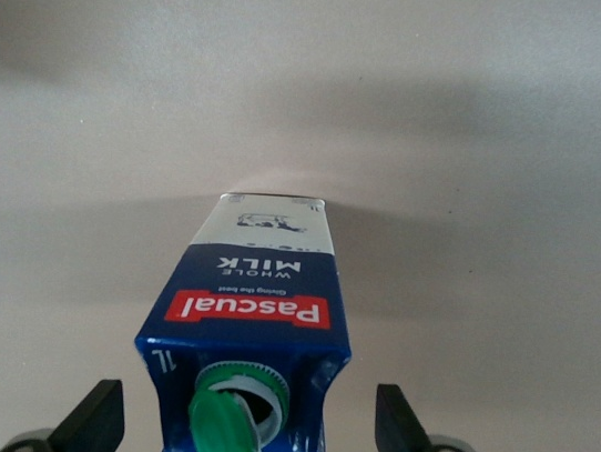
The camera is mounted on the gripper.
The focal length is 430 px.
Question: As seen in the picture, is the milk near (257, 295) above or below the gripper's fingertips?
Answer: above

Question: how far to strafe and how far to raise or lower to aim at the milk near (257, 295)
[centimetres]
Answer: right 0.3, then up 4.2

